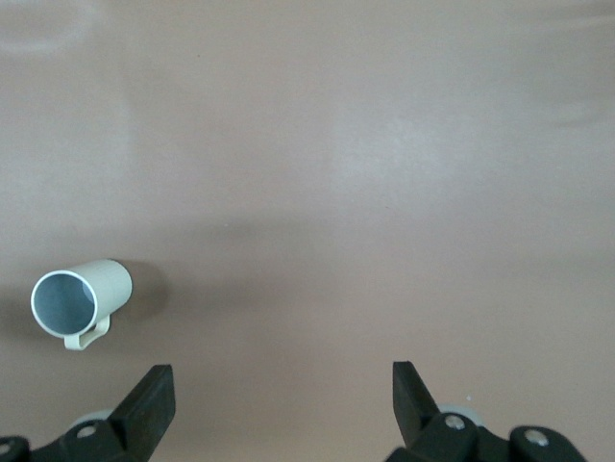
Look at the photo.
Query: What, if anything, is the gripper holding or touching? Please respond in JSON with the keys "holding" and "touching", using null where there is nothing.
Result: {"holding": null, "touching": null}
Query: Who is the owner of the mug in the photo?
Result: The photo does not show who owns the mug, so this cannot be determined.
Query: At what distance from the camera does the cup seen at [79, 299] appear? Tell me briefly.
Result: About 510 mm from the camera.
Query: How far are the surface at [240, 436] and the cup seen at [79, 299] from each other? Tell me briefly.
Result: Close to 312 mm.
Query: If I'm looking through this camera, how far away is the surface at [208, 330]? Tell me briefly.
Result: Depth: 550 mm.
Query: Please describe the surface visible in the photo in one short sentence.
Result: The surface is plain, smooth and greyish-beige, with a slight sheen.
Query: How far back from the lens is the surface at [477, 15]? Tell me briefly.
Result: 484 mm or so.
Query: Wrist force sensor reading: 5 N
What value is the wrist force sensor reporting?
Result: The wrist force sensor is reporting 5 N.
